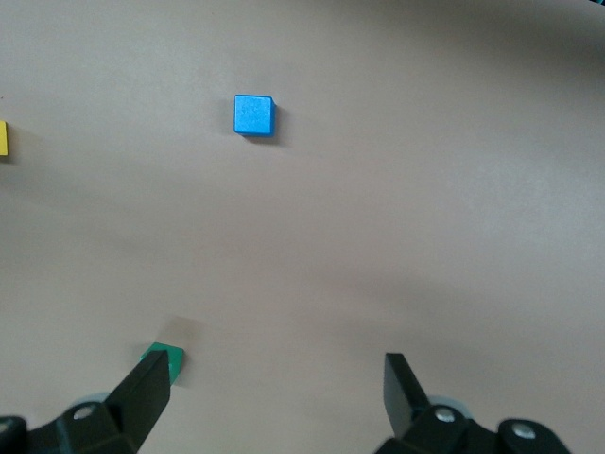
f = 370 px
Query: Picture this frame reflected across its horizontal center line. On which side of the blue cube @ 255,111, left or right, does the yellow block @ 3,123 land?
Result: left
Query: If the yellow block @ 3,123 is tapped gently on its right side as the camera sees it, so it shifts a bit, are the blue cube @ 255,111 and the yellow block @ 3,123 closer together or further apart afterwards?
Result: further apart
